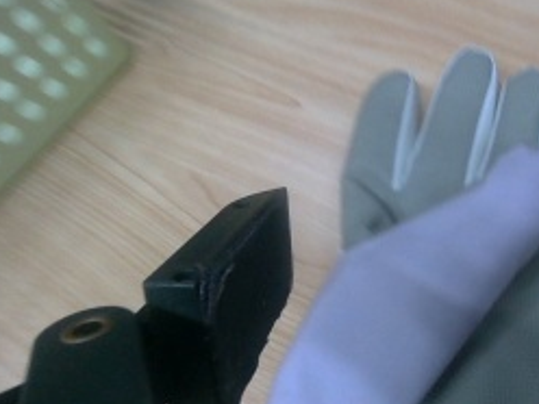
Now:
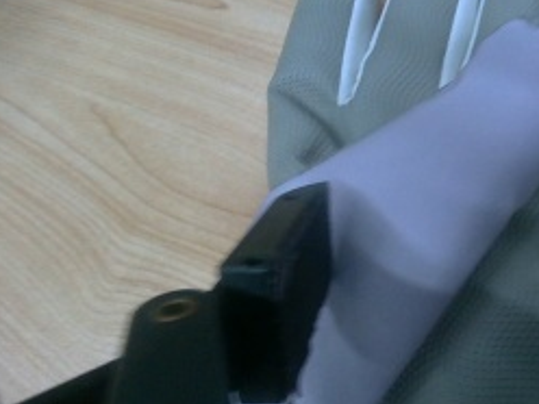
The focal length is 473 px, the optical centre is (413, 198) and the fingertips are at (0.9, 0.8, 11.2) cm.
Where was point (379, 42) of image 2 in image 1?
[423, 147]
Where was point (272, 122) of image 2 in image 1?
[346, 201]
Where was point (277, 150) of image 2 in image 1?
[350, 222]
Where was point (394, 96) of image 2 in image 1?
[434, 187]
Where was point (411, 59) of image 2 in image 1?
[446, 160]
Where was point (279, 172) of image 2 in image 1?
[352, 238]
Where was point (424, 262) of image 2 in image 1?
[457, 304]
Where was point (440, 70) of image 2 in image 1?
[465, 169]
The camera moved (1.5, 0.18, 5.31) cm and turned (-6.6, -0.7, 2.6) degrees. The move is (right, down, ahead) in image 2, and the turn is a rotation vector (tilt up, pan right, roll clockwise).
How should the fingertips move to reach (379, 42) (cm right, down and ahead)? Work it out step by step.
In image 1: (423, 147)
Lens distortion: small
Corrected for the turn = (423, 147) rotated by (6.6, 0.7, -2.6) degrees = (425, 90)
Parallax in y = 90 − 42 = 48 px
Pixels from centre = 90 − 198 = -108 px
Depth = (focal length × move down − pixels from centre × move ahead) ÷ parallax = (473 × 0.18 − (-108) × 5.31) ÷ 48 = (85.14 − (-573.48)) ÷ 48 = 658.62 ÷ 48 = 13.7 cm
Right of the camera = (x − centre x) × depth ÷ focal length = (379 − 413) × 13.7 ÷ 473 = -1.0 cm
Down from the camera = (y − centre y) × depth ÷ focal length = (42 − 198) × 13.7 ÷ 473 = -4.5 cm
From the fingertips = (right, down, depth) − fingertips = (-1.0, -4.5, 13.7) − (0.9, 0.8, 11.2) = (-1.9, -5.3, 2.5) cm
Between the fingers? no
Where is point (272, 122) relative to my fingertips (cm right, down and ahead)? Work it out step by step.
In image 1: (346, 201)
Lens distortion: small
Corrected for the turn = (346, 201) rotated by (6.6, 0.7, -2.6) degrees = (350, 149)
Parallax in x = 350 − 272 = 78 px
Pixels from centre = 350 − 413 = -63 px
Depth = (focal length × move right − pixels from centre × move ahead) ÷ parallax = (473 × 1.5 − (-63) × 5.31) ÷ 78 = (709.5 − (-334.53)) ÷ 78 = 1044.03 ÷ 78 = 13.4 cm
Right of the camera = (x − centre x) × depth ÷ focal length = (272 − 413) × 13.4 ÷ 473 = -4.0 cm
Down from the camera = (y − centre y) × depth ÷ focal length = (122 − 198) × 13.4 ÷ 473 = -2.2 cm
From the fingertips = (right, down, depth) − fingertips = (-4.0, -2.2, 13.4) − (0.9, 0.8, 11.2) = (-4.9, -3.0, 2.2) cm
Between the fingers? no
